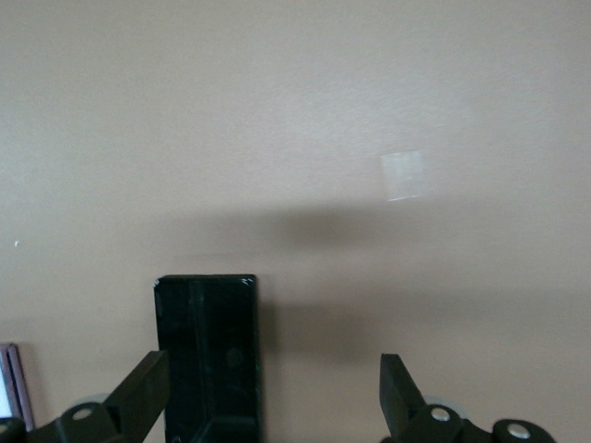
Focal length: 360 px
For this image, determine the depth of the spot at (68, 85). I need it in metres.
0.24 metres.
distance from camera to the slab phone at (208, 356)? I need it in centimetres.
25 centimetres.
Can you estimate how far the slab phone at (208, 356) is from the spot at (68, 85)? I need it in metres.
0.21 metres.
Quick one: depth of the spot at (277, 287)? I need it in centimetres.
25 centimetres.
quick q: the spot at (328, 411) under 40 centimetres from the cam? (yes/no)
Yes.
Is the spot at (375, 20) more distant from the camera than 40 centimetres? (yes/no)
No.
